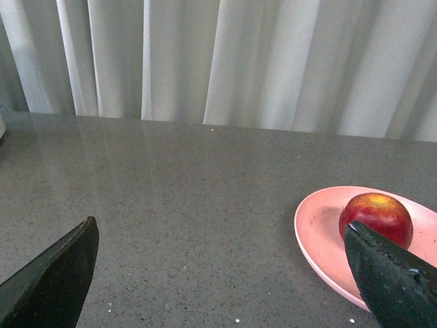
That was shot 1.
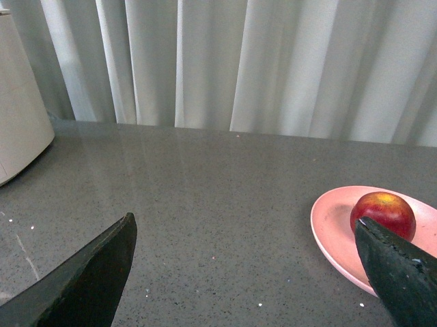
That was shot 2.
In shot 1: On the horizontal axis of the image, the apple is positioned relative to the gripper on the right.
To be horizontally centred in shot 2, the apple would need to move left.
